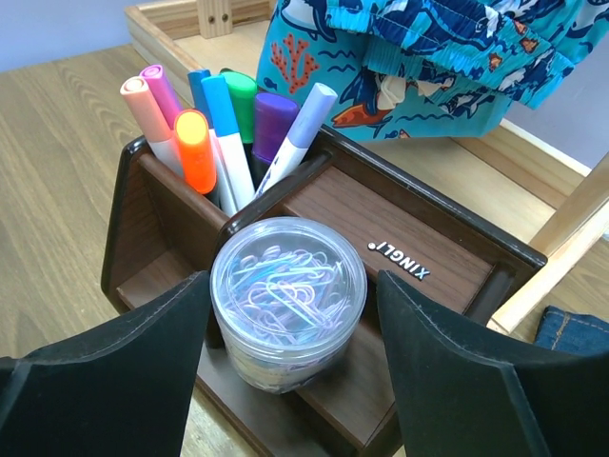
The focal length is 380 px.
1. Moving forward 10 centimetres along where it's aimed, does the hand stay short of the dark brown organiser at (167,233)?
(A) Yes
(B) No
B
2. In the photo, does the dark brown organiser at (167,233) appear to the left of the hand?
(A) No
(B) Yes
B
